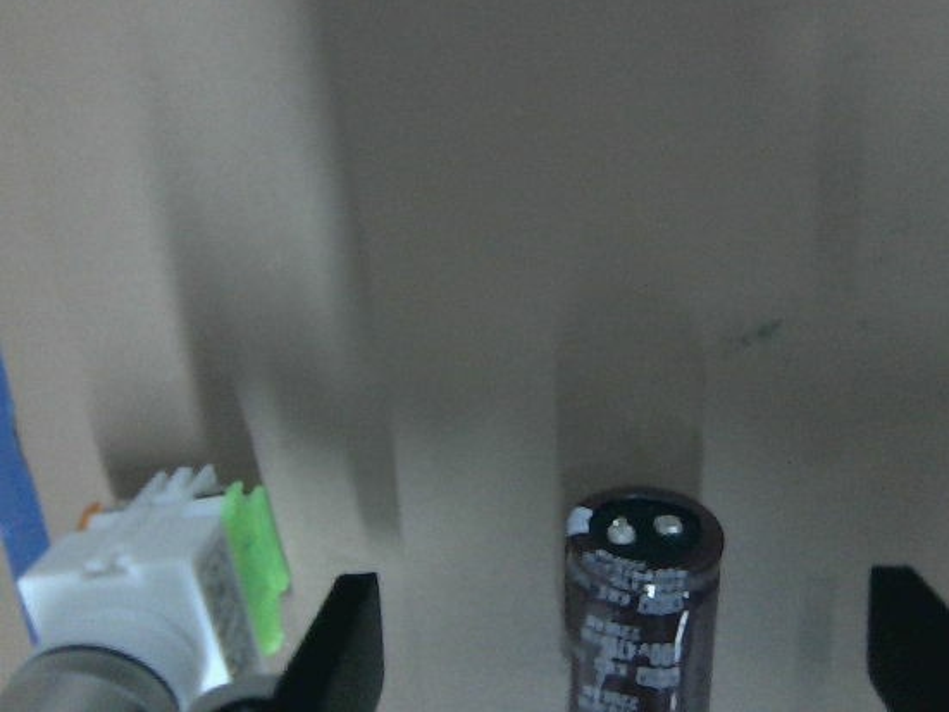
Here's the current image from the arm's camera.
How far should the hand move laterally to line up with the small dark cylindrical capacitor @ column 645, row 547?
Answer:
Something like 0.5 cm right.
